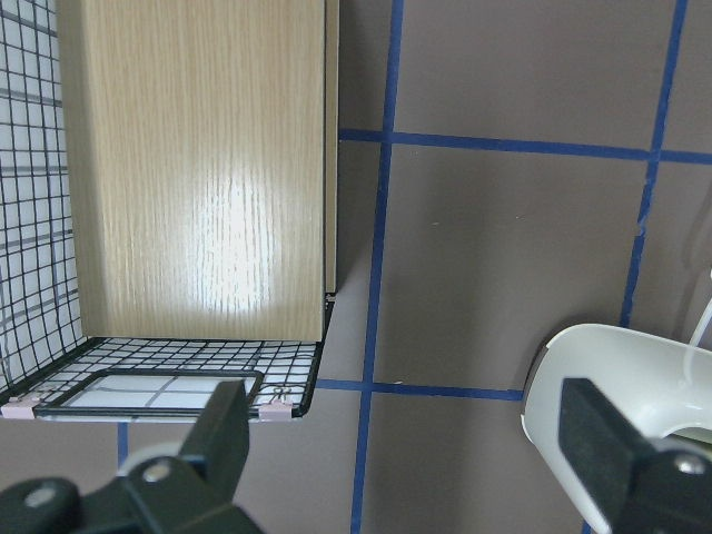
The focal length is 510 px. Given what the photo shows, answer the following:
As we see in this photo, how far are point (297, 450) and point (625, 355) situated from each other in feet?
1.062

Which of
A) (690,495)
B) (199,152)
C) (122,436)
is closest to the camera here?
(690,495)

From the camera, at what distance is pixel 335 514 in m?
0.512

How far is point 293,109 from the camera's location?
390mm

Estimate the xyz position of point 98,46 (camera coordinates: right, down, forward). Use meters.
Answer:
(-0.192, -0.161, 0.375)

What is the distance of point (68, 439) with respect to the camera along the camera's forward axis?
49.9cm

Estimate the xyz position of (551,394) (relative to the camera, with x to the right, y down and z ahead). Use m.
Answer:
(0.177, 0.120, 0.479)

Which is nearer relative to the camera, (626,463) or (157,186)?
(626,463)

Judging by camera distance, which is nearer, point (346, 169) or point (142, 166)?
point (142, 166)

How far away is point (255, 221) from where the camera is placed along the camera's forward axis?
395mm

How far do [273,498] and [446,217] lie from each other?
323mm

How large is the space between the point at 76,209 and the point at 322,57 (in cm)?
22.1

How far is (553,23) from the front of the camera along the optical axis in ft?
1.490

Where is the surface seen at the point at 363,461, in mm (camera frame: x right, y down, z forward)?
(2, 191, 505)

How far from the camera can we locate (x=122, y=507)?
0.330 ft

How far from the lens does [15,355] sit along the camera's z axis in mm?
389

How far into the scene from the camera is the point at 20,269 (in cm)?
39.3

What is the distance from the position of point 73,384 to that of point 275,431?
204 millimetres

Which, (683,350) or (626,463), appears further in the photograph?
(683,350)

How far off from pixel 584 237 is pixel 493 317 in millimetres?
112

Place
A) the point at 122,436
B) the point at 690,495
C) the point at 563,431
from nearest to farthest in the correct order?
1. the point at 690,495
2. the point at 563,431
3. the point at 122,436

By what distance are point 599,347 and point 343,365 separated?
241mm

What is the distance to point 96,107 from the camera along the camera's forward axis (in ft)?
1.249
